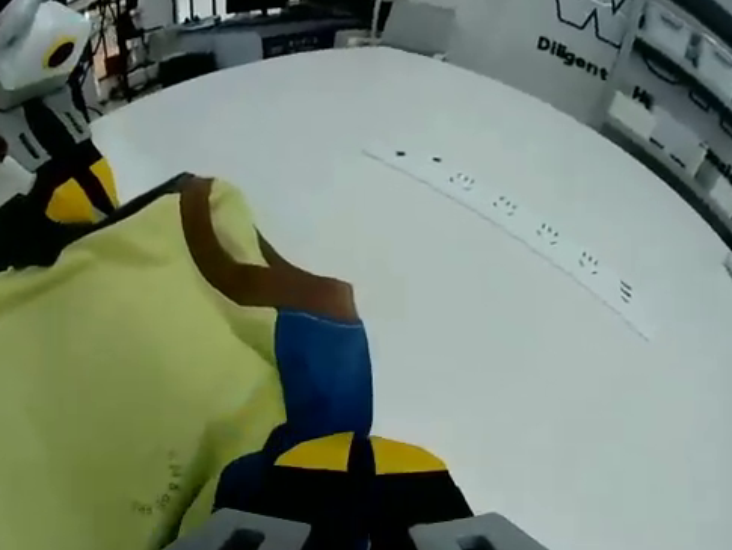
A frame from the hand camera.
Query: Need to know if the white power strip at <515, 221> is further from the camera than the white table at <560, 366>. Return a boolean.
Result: True
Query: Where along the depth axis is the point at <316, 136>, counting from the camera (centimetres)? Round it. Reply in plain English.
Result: Measured from the camera, the point at <316, 136> is 29 cm away.
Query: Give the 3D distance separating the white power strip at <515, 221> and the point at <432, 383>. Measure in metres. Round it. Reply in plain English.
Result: The direct distance between the white power strip at <515, 221> and the point at <432, 383> works out to 0.16 m.
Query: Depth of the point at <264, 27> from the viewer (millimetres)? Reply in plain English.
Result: Along the camera's viewing axis, the point at <264, 27> is 1429 mm out.
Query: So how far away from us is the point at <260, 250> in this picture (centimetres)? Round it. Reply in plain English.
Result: The camera is separated from the point at <260, 250> by 16 cm.
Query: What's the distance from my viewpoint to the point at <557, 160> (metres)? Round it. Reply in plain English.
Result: Along the camera's viewing axis, the point at <557, 160> is 0.34 m out.
